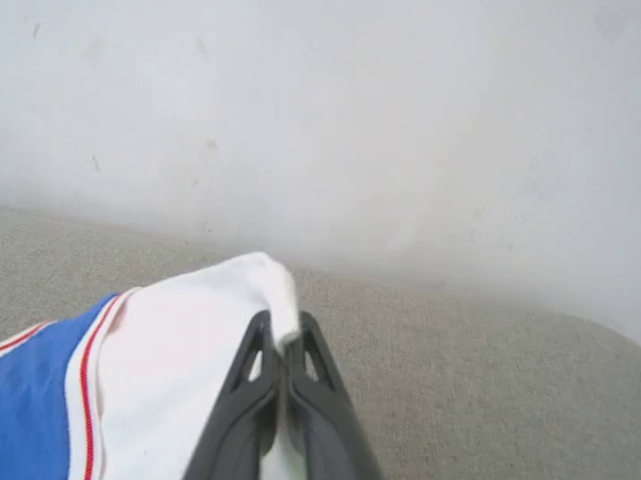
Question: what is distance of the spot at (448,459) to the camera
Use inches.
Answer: Estimated at 10.4 inches.

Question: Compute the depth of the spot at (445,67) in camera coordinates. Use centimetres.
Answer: Estimated at 34.7 centimetres.

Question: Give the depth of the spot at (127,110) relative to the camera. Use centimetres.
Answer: The camera is 39.7 centimetres from the spot at (127,110).

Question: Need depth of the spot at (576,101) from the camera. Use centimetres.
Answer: Its depth is about 35.5 centimetres.

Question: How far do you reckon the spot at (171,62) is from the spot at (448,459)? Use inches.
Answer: Roughly 14.1 inches in a straight line.

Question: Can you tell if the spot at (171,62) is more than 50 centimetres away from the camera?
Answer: No.

